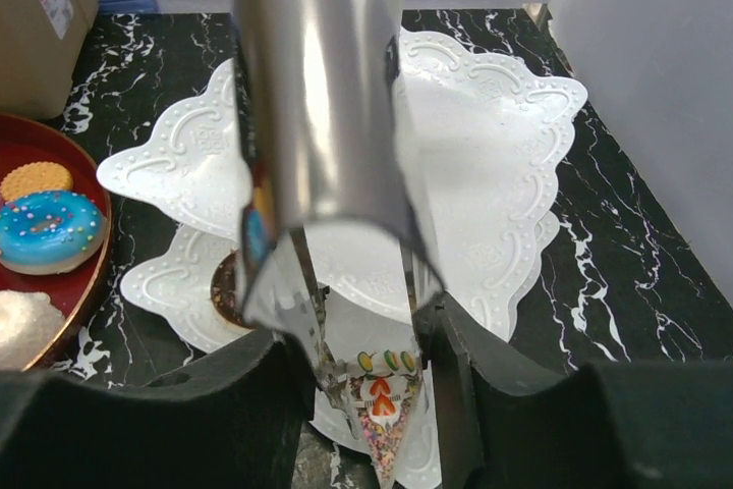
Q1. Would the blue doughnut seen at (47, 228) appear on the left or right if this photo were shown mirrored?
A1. right

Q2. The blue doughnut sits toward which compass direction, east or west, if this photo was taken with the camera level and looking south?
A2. east

